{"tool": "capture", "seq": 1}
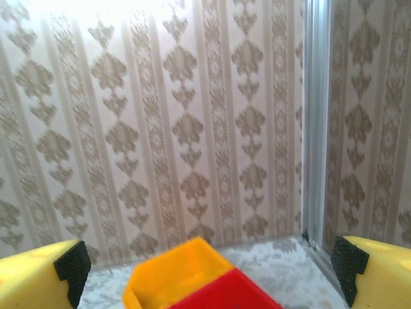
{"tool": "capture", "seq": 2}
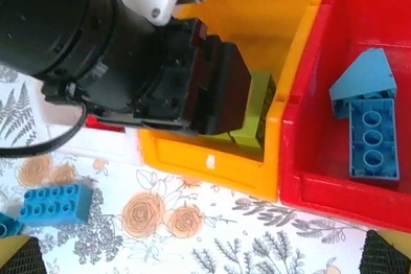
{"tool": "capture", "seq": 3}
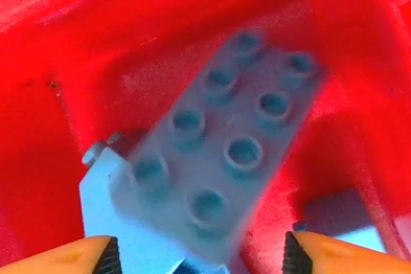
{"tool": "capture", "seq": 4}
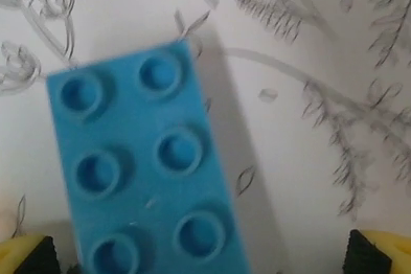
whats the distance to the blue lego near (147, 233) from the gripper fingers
I estimate 0.8 inches.
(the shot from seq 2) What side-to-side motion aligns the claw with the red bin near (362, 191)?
4.1 inches right or so.
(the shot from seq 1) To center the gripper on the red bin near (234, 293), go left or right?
Right!
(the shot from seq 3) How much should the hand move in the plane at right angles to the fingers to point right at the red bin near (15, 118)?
Shift it 2.3 inches left and 0.4 inches up.
